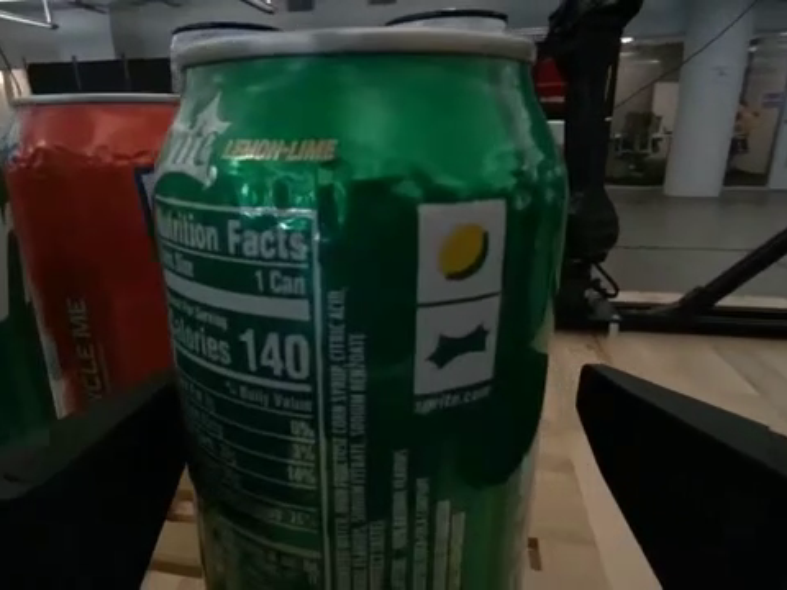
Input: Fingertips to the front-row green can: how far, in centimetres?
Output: approx. 4.8 cm
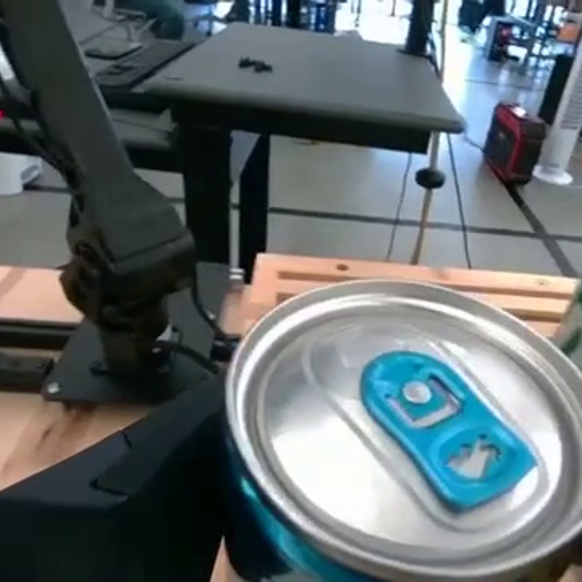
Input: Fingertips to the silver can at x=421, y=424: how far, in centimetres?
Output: approx. 3.5 cm
